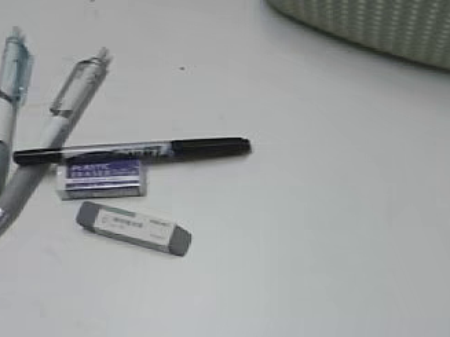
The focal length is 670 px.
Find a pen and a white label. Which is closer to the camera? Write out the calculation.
Pen: at (15, 72), depth ≈ 43.1 cm
White label: at (134, 226), depth ≈ 38.7 cm
Depths: 38.7 < 43.1
Answer: white label
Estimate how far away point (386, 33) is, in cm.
43.4
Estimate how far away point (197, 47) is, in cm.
45.8
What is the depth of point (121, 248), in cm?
39.2
